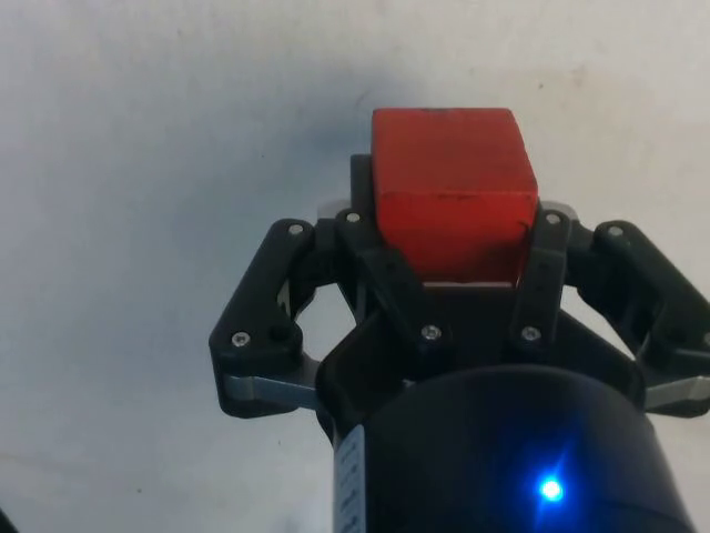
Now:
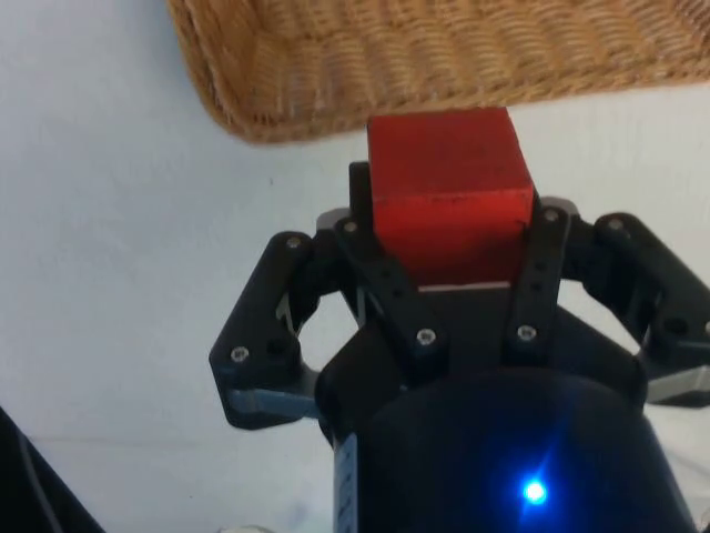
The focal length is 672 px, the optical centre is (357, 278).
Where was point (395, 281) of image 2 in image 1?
moved
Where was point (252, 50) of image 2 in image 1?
out of view
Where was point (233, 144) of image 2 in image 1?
out of view
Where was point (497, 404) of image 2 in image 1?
on the gripper
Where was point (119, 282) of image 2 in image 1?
[43, 92]
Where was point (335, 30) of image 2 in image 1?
out of view
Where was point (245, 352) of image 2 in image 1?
moved
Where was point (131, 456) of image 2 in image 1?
[55, 421]
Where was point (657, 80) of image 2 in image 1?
out of view
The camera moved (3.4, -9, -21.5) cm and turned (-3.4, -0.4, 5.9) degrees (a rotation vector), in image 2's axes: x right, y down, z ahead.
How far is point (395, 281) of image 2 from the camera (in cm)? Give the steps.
Match in image 1: it moved, so can't triangulate
Depth ≈ 15.2 cm
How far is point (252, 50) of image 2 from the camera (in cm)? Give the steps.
Match in image 1: out of view, so can't triangulate
Depth ≈ 36.1 cm
